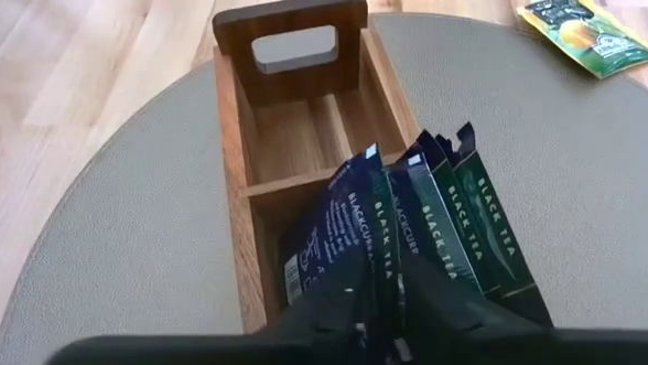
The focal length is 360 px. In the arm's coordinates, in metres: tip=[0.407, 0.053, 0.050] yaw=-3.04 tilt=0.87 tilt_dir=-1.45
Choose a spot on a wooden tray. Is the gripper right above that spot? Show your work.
Wooden tray: pixel (240, 149)
Where the gripper would land: (379, 261)
Offset right in the image ≈ -0.052 m
Offset up in the image ≈ 0.049 m
Image right, in the arm's axes = (cos(yaw), sin(yaw)) = (cos(-3.04), sin(-3.04)) = (-0.995, -0.101)
Image up, in the arm's axes = (-sin(yaw), cos(yaw)) = (0.101, -0.995)
Move = offset right × image right + offset up × image up = -0.052 × (-0.995, -0.101) + 0.049 × (0.101, -0.995) = (0.057, -0.044) m
Goal = tip + move = (0.407, 0.053) + (0.057, -0.044) = (0.464, 0.009) m
Distance to move = √(0.057² + (-0.044)²) = 0.072 m
Lined up (within 0.02 m)? 0.072 ≥ 0.02, so no
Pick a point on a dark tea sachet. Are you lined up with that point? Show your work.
Dark tea sachet: pixel (346, 236)
Where the gripper would land: (379, 261)
Offset right in the image ≈ -0.010 m
Offset up in the image ≈ 0.006 m
Image right, in the arm's axes = (cos(yaw), sin(yaw)) = (cos(-3.04), sin(-3.04)) = (-0.995, -0.101)
Image up, in the arm's axes = (-sin(yaw), cos(yaw)) = (0.101, -0.995)
Move = offset right × image right + offset up × image up = -0.010 × (-0.995, -0.101) + 0.006 × (0.101, -0.995) = (0.011, -0.005) m
Goal = tip + move = (0.407, 0.053) + (0.011, -0.005) = (0.418, 0.048) m
Distance to move = √(0.011² + (-0.005)²) = 0.012 m
Lined up (within 0.02 m)? 0.012 < 0.02, so yes
